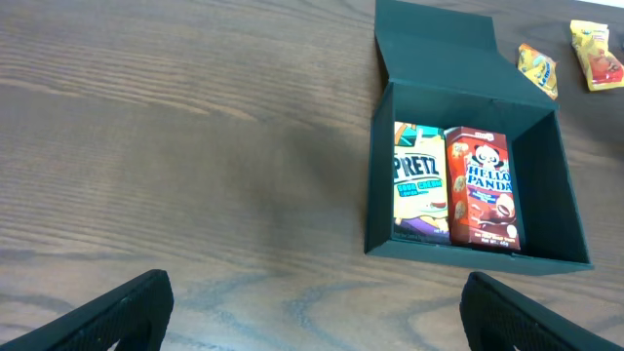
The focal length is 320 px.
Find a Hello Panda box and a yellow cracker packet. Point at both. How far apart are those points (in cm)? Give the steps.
Hello Panda box: pixel (484, 227), depth ~ 32.7 cm
Yellow cracker packet: pixel (603, 71), depth ~ 48.1 cm
Offset in the image plane ~ 34.1 cm
Depth offset = 48.1 - 32.7 = 15.4 cm
Straight-line distance = sqrt(offset in the image plane**2 + depth offset**2) = sqrt(34.1**2 + 15.4**2) = 37.4 cm
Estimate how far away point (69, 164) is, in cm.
35.9
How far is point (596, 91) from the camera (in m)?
0.487
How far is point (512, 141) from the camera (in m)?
0.424
